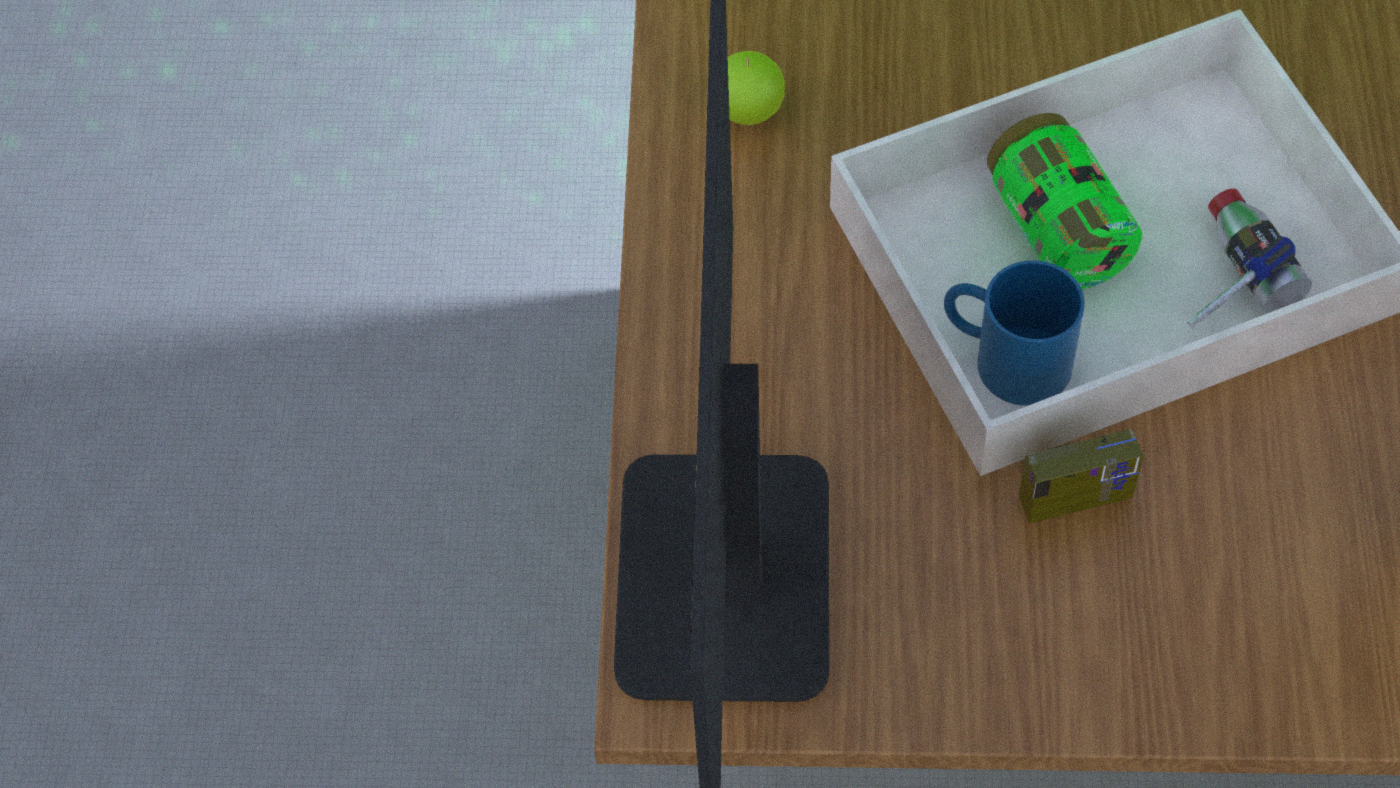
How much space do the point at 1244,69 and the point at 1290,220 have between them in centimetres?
15.2

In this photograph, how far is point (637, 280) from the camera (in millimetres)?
2087

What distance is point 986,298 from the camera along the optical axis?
194.5 cm

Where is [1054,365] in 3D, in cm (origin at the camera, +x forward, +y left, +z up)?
(195.8, -29.1, 2.3)

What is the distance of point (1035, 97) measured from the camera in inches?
82.67

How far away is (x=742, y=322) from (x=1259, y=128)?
1.664 ft

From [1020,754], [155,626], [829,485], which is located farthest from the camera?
[155,626]

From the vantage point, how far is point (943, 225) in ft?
6.904

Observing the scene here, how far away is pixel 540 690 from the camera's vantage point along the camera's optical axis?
2.674 metres

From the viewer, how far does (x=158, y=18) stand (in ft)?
10.529

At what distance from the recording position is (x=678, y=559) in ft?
6.334

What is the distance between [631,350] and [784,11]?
400 mm

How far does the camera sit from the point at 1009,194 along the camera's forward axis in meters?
2.056

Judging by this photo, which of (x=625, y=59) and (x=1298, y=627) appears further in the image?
(x=625, y=59)

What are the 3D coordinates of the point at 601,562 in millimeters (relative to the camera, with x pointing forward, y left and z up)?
(2756, 114, -194)

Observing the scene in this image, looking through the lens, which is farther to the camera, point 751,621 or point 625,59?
point 625,59

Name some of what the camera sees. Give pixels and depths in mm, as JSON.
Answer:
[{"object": "screwdriver", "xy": [1256, 270], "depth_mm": 2001}]

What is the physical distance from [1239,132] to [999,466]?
0.417 m
